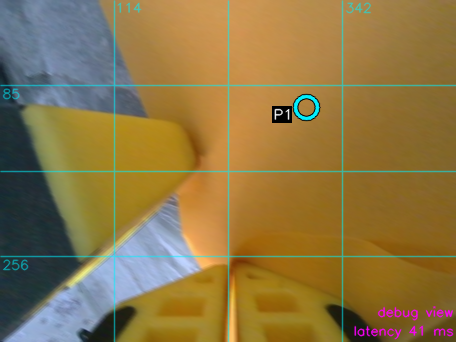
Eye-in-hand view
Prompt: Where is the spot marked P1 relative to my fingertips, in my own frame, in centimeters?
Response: Travel 1.4 centimeters to the right, 6.0 centimeters up and 1.5 centimeters back.

